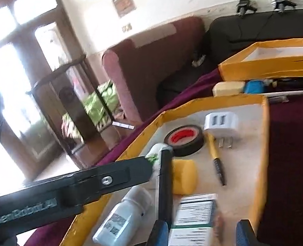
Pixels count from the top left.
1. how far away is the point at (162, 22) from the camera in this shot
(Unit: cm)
I'd estimate 211.5 centimeters.
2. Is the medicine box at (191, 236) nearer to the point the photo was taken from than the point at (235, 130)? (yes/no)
yes
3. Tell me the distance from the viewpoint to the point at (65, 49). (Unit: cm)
298.0 centimeters or so.
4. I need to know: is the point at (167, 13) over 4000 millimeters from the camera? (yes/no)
no
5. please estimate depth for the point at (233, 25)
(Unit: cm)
144.8 centimeters.
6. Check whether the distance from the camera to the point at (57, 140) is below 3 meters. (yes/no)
yes
